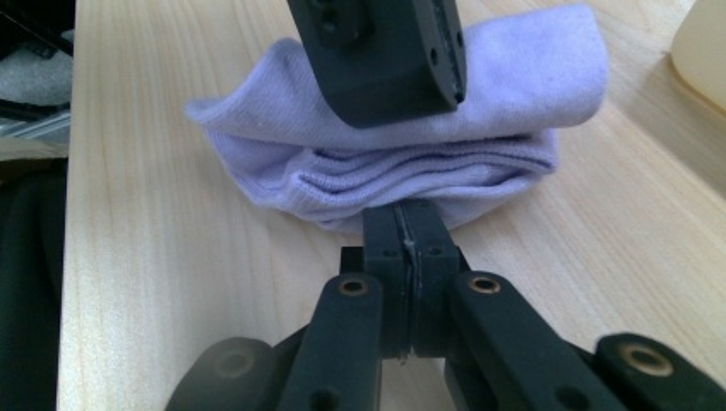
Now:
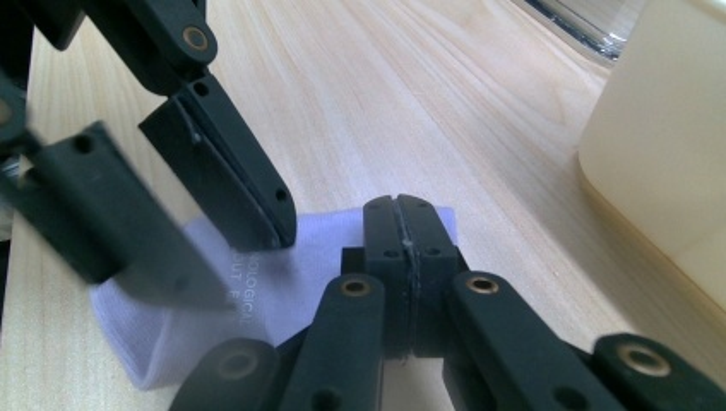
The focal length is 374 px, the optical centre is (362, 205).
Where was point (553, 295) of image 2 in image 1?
[651, 183]
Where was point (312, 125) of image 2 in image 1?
hidden
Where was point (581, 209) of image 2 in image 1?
[674, 107]
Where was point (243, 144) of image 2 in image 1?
moved
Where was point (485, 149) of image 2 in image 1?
hidden
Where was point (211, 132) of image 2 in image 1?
moved
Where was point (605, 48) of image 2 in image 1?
out of view
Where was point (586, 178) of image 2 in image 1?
[677, 80]
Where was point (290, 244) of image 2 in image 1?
moved
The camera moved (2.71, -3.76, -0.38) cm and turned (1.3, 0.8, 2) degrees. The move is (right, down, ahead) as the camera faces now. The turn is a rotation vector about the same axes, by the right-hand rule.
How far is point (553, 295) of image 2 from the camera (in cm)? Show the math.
In image 1: (651, 183)
Lens distortion: small
Without the rotation = (651, 183) rotated by (-1.3, -0.8, -2) degrees = (642, 182)
Disparity in y = 182 − 295 = -113 px
Pixels from centre = 182 − 205 = -23 px
Depth = (focal length × move down − pixels from centre × move ahead) / disparity = (374 × (-3.76) − (-23) × (-0.38)) / (-113) = (-1406.24 − 8.74) / (-113) = -1414.98 / (-113) = 12.5 cm
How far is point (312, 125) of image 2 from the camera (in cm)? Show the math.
In image 1: hidden, so can't triangulate
Depth ≈ 17.8 cm
